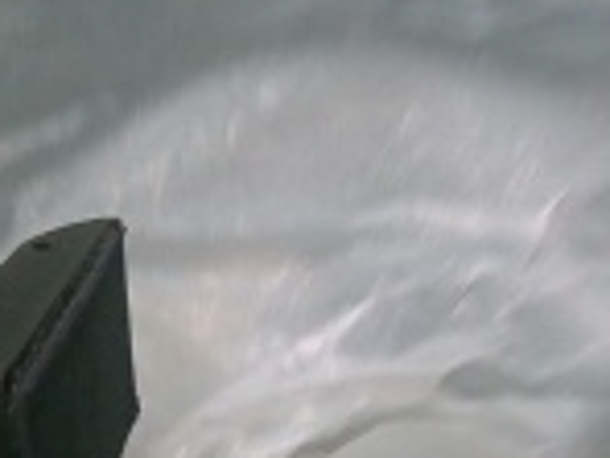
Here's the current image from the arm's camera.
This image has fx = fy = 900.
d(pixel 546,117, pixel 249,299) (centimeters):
11.9
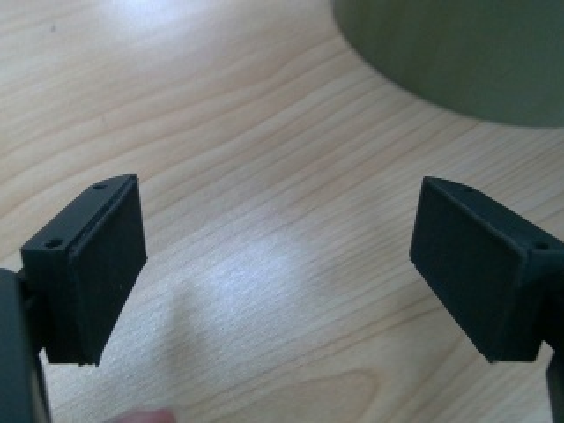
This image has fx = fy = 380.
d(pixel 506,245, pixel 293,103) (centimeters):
11.3
